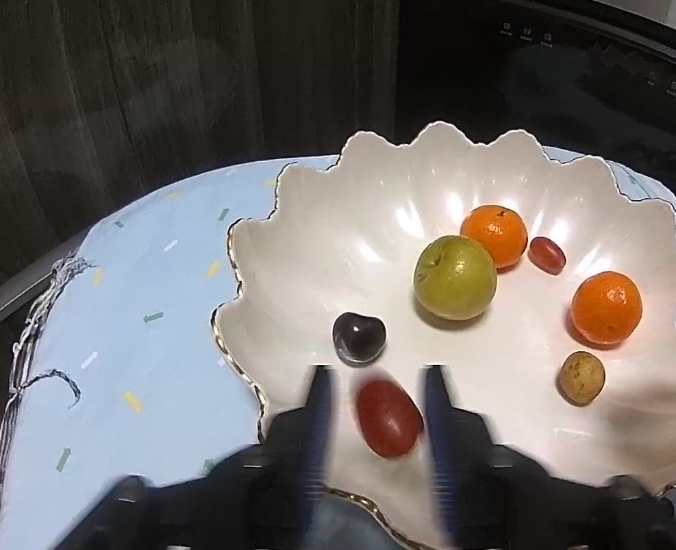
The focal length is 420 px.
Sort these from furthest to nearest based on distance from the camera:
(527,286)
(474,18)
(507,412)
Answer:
(474,18) > (527,286) > (507,412)

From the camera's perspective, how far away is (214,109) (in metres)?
0.47

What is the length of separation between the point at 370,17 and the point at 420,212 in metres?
0.42

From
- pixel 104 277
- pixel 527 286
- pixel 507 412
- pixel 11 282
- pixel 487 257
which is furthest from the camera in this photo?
pixel 11 282

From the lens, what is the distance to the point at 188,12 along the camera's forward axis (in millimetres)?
368

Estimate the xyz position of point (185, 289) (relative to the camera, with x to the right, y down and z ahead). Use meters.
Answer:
(-0.106, 0.010, 0.280)

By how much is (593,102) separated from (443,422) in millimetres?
475

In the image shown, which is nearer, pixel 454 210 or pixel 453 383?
pixel 453 383

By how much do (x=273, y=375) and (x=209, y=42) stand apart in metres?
0.40

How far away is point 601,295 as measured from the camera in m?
0.20

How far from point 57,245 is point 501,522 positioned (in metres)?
0.49

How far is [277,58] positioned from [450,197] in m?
0.33

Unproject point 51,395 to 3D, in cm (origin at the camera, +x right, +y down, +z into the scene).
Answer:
(-18.3, 7.5, 21.4)

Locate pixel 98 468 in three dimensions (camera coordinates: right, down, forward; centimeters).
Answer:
(-13.3, 10.4, 18.6)

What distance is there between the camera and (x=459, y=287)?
0.714ft

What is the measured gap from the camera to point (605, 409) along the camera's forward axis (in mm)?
189

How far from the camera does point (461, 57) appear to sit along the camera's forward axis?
19.49 inches

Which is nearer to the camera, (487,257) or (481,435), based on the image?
(481,435)

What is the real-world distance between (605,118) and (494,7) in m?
0.19

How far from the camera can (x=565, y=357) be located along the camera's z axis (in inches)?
8.60

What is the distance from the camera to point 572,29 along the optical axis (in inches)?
14.31

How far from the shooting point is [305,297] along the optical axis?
24.3 cm

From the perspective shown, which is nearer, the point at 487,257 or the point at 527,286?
the point at 487,257
